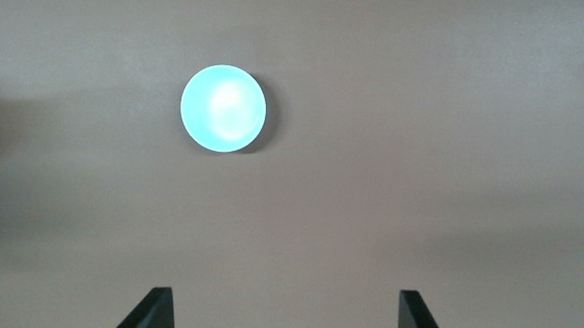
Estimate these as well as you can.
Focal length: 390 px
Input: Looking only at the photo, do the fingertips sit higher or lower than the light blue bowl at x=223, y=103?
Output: lower
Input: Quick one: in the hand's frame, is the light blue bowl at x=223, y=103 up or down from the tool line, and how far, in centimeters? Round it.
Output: up: 9
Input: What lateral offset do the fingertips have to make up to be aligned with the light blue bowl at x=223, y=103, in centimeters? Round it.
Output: left: 12
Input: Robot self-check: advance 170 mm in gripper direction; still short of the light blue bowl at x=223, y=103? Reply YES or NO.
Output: YES
